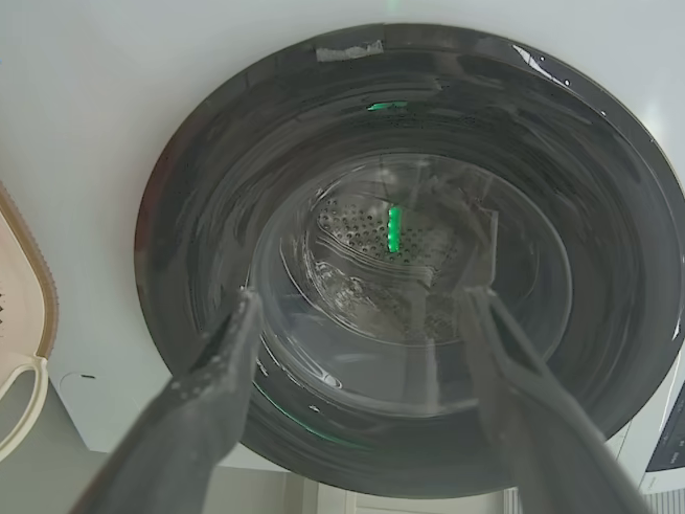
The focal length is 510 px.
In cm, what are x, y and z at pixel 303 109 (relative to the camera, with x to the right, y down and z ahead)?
(-3.0, -11.5, 40.5)

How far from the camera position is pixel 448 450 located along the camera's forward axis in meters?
0.564

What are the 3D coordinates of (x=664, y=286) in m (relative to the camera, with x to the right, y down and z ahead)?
(0.273, 0.024, 0.418)

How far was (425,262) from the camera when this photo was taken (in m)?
0.527

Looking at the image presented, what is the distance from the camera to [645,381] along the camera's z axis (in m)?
0.459

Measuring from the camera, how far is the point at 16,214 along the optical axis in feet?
1.642

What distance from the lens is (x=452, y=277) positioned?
527 millimetres

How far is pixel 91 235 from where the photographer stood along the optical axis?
1.832 ft

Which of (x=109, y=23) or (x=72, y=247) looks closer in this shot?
(x=109, y=23)

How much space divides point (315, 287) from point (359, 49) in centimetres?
26.8

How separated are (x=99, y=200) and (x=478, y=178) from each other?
372mm

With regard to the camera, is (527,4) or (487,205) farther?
(487,205)

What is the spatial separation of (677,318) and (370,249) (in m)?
0.290

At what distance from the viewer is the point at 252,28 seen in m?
0.413

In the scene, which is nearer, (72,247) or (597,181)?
(597,181)

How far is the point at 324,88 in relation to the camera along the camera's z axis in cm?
39.3

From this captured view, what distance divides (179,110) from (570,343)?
41.9cm

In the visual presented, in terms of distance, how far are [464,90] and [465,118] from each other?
2.3 centimetres

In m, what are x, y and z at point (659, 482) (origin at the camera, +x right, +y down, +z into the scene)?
(0.407, 0.289, 0.624)

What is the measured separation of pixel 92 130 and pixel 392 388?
16.08 inches

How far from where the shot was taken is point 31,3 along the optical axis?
44.5 centimetres
